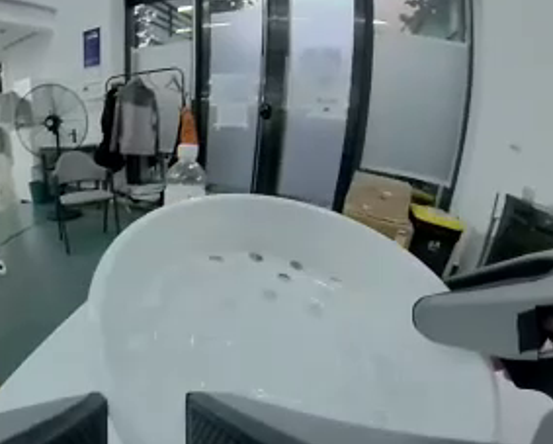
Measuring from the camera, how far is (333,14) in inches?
103.24

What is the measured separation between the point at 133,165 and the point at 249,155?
1.494 meters

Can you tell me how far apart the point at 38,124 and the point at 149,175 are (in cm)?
152.7

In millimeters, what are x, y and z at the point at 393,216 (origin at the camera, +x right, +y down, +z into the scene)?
(866, -50, 2331)

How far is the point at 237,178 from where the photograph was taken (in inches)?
126.51

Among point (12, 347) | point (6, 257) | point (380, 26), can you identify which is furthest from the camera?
point (380, 26)

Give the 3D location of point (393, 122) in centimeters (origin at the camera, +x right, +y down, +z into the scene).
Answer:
(109.0, -88.3, 281.7)

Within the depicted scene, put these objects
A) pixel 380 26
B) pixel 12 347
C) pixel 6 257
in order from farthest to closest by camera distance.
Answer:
pixel 380 26, pixel 6 257, pixel 12 347

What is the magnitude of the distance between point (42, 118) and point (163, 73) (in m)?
1.537

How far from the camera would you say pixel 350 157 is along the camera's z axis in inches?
116.38

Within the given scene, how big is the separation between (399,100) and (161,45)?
245.0cm

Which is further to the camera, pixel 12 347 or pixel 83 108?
pixel 83 108

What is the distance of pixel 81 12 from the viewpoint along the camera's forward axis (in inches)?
102.55

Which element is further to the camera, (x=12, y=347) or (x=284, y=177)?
(x=284, y=177)

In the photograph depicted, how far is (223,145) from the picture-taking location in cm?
313.6

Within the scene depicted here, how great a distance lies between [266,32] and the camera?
9.000 feet

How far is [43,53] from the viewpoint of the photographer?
9.200 feet

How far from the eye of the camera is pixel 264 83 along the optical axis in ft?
9.492

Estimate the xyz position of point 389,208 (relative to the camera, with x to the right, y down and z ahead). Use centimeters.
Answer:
(86.8, -10.9, 241.8)

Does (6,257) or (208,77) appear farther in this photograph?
(208,77)

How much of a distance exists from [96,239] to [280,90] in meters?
2.218

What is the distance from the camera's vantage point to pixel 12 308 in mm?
1088

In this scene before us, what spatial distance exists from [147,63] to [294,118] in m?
1.762
